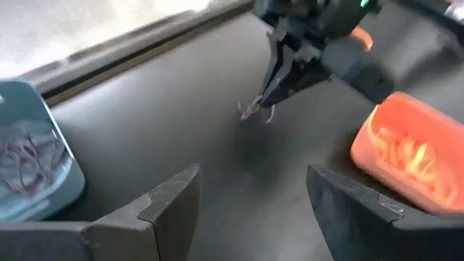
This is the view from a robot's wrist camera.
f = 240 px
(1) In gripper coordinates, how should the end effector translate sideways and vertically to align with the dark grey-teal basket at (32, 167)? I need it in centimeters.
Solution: left: 23.2 cm and down: 6.7 cm
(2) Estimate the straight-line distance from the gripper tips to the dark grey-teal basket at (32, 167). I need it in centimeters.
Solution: roughly 27.4 cm
